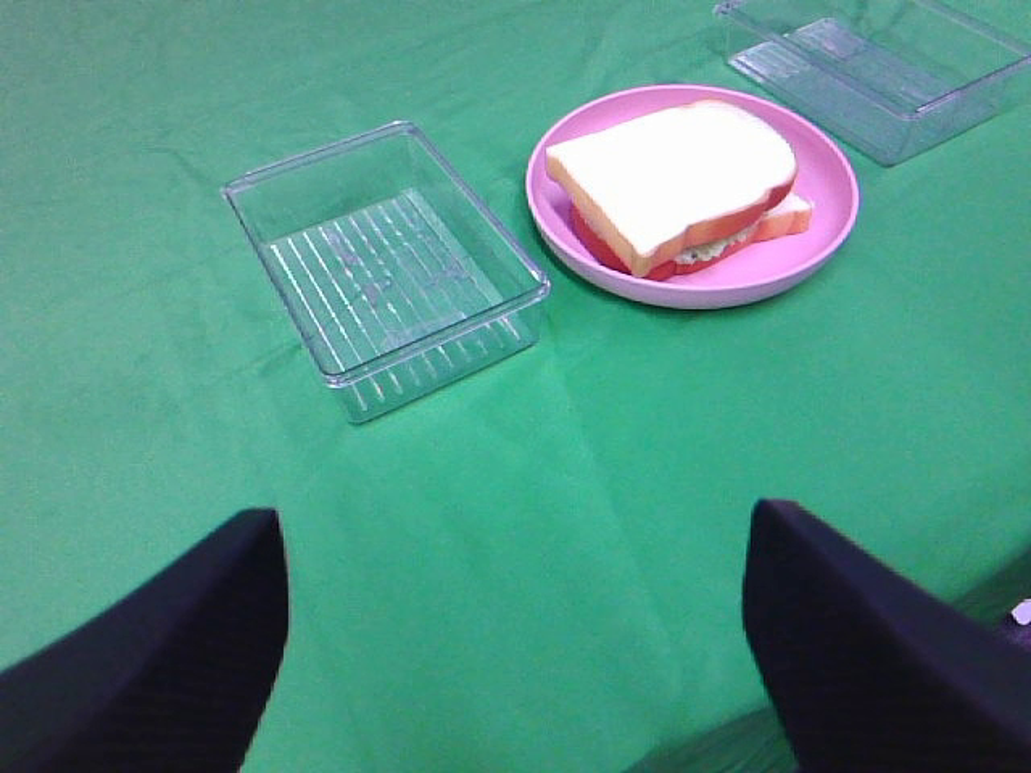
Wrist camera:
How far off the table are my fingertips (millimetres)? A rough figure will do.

243 mm

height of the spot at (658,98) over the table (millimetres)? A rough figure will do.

29 mm

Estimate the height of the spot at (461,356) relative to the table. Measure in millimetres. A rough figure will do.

21 mm

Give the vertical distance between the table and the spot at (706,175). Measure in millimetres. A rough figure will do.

50 mm

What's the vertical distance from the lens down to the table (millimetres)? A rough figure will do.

356 mm

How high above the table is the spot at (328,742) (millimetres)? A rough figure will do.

0 mm

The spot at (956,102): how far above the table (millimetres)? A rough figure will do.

37 mm

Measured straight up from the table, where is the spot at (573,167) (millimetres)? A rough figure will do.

51 mm

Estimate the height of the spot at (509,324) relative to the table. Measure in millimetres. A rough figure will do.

30 mm

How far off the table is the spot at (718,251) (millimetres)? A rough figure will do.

19 mm

